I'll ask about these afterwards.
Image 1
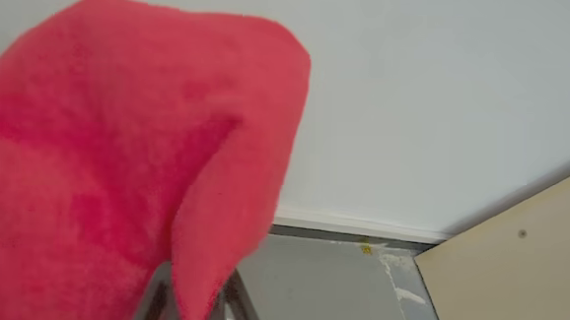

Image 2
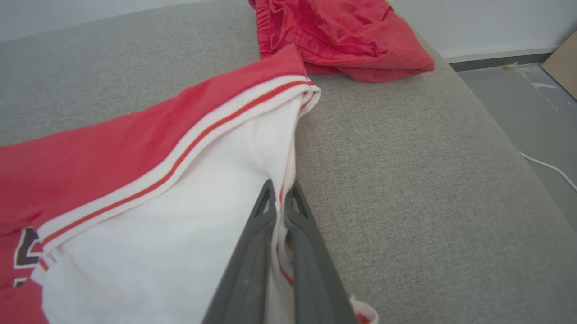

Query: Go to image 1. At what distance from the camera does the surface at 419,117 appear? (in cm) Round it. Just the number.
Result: 59
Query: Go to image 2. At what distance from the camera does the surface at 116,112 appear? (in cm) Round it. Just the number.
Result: 19
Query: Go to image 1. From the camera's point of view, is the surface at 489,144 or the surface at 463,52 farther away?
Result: surface at 489,144
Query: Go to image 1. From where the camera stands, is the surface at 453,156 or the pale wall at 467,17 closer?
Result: pale wall at 467,17
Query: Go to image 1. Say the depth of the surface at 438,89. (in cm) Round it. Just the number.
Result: 56
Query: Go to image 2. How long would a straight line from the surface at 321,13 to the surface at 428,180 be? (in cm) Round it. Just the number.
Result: 15
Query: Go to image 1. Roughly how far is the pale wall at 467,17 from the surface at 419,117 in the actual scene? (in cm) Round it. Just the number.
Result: 12
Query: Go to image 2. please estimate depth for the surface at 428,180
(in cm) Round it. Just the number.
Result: 16
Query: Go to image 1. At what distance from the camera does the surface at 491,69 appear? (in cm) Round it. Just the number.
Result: 55
